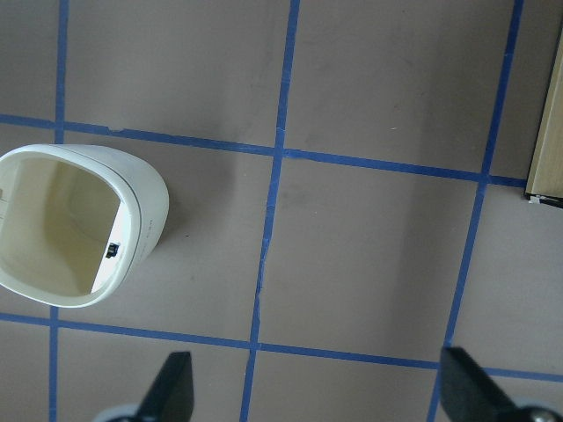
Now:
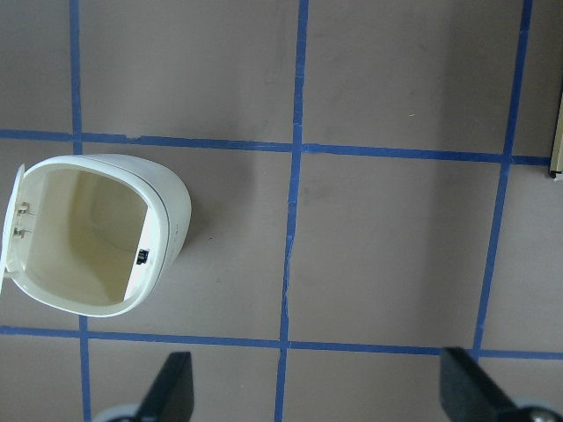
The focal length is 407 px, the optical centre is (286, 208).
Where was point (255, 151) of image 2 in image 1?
[237, 152]
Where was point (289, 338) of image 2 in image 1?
[260, 340]
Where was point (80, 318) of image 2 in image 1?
[51, 307]
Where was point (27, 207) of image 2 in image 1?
[1, 192]
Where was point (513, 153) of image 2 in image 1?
[490, 173]
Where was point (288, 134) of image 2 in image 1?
[271, 138]
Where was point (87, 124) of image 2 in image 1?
[70, 113]
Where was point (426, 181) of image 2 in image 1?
[403, 194]
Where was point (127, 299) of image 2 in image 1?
[94, 291]
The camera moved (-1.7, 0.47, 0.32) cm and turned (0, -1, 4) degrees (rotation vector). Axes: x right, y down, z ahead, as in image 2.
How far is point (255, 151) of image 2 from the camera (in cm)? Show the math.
In image 1: (237, 152)
Lens distortion: small
Corrected for the turn = (237, 152) rotated by (0, 1, -4) degrees = (240, 155)
Disparity in x = 240 - 255 = -15 px
Pixels from centre = 240 - 286 = -46 px
Depth = (focal length · move right - pixels from centre · move ahead) / disparity = (407 · (-1.7) - (-46) · 0.32) / (-15) = (-691.9 - (-14.72)) / (-15) = -677.18 / (-15) = 45.1 cm
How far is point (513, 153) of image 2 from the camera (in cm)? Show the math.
In image 1: (490, 173)
Lens distortion: small
Corrected for the turn = (490, 173) rotated by (0, 1, -4) degrees = (496, 158)
Disparity in x = 496 - 513 = -17 px
Pixels from centre = 496 - 286 = 210 px
Depth = (focal length · move right - pixels from centre · move ahead) / disparity = (407 · (-1.7) - 210 · 0.32) / (-17) = (-691.9 - 67.2) / (-17) = -759.1 / (-17) = 44.7 cm
